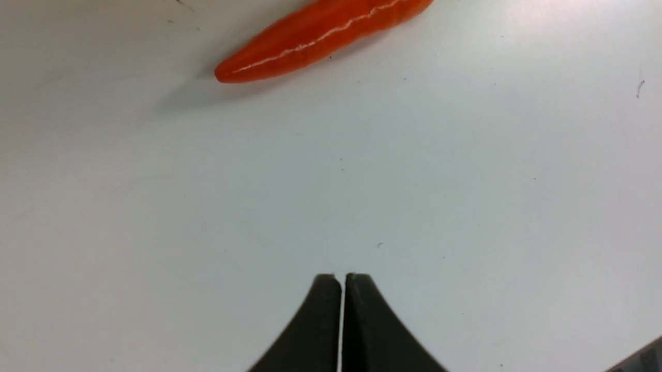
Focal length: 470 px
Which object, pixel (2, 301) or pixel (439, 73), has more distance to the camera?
pixel (439, 73)

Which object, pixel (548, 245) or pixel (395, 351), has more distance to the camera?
pixel (548, 245)

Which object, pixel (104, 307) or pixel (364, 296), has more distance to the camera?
pixel (104, 307)

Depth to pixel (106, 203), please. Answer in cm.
23.5 centimeters

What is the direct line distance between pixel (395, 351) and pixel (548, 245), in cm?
28.3 centimeters

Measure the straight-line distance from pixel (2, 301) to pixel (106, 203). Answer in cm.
6.3 centimeters

